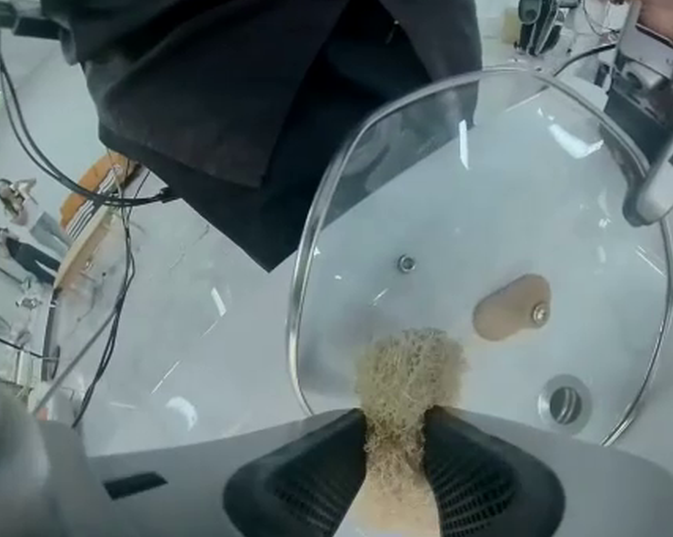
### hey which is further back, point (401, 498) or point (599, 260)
Point (599, 260) is further away.

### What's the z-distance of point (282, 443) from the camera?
7.1 cm from the camera.

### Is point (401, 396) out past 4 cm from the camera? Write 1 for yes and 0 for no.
1

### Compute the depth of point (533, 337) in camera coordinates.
About 15.3 cm.

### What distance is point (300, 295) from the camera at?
Maybe 9.9 cm.

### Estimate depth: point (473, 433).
Close to 6.0 cm.

